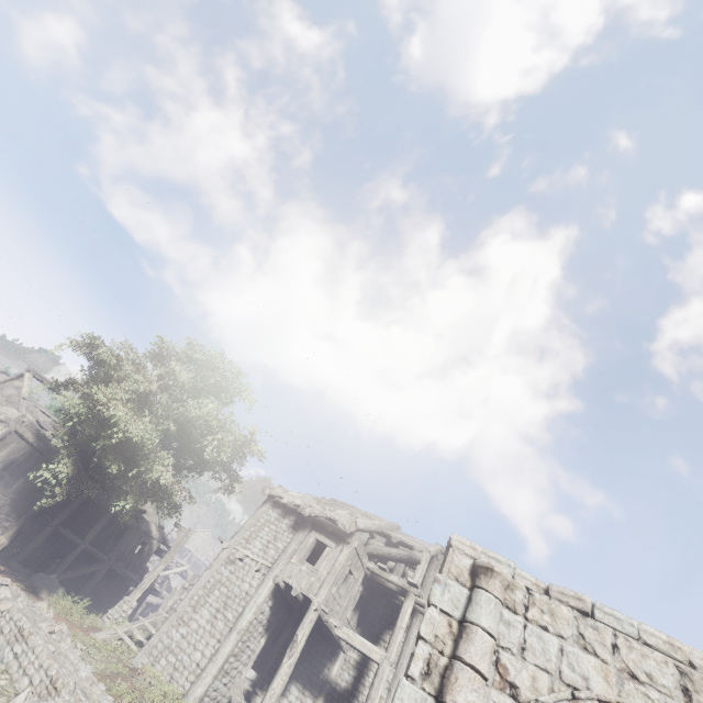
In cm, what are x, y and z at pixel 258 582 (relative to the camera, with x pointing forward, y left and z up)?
(1438, 380, -946)

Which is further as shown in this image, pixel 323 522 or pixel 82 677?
pixel 323 522

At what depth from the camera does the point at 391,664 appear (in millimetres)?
13562

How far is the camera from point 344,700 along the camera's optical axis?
1455 centimetres

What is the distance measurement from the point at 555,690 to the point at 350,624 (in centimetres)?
1231

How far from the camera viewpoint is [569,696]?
5.84 m

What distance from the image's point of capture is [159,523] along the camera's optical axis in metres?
28.4

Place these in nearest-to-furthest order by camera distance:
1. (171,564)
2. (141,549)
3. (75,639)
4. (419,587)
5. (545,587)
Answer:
(545,587)
(75,639)
(419,587)
(141,549)
(171,564)

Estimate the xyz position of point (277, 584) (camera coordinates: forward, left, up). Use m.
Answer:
(14.25, 3.01, -9.46)

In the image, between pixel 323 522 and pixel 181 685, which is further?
pixel 323 522

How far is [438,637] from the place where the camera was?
6684 mm

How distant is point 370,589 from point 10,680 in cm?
1368

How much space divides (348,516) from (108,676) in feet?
34.1

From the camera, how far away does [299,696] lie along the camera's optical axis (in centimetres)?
1495

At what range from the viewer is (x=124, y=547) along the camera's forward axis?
2550cm

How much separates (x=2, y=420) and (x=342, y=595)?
20.7 metres

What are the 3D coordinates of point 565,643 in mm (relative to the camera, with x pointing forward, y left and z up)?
(6438, -3913, -5341)

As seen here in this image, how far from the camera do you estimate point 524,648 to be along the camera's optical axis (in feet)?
21.1

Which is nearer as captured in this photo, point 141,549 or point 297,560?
point 297,560

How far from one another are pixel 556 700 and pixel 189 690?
11982 millimetres

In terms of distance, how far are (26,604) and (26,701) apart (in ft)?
16.4

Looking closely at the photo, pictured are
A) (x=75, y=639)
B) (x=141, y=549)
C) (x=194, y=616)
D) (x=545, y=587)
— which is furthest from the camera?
(x=141, y=549)

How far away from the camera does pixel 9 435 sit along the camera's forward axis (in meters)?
19.3
